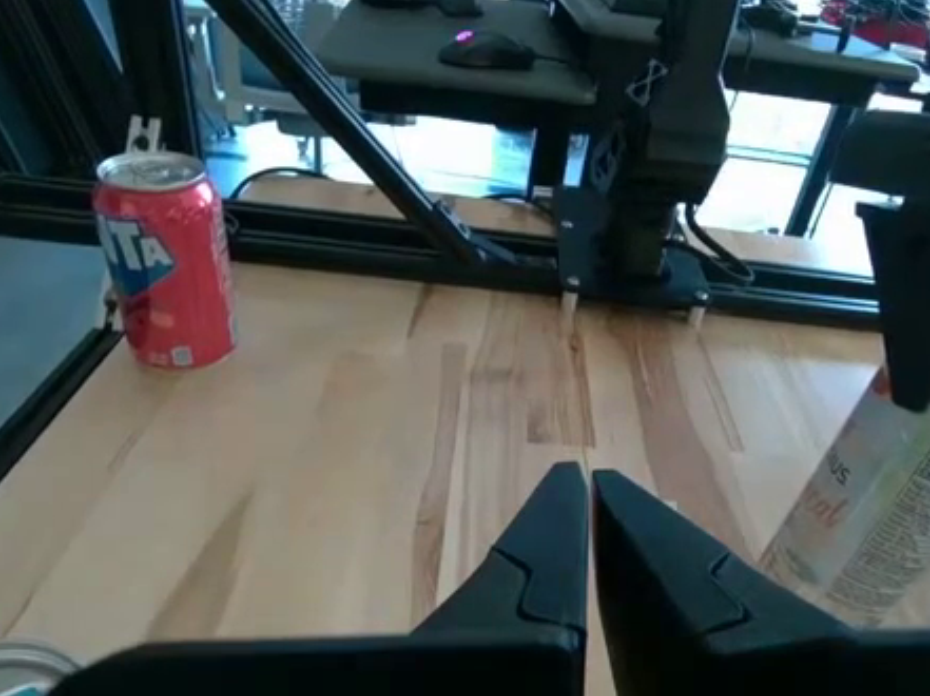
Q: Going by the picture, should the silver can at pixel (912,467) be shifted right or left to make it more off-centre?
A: right
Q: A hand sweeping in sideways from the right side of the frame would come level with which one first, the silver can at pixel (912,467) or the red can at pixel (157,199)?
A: the silver can
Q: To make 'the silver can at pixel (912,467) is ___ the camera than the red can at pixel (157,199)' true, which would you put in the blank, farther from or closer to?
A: closer to
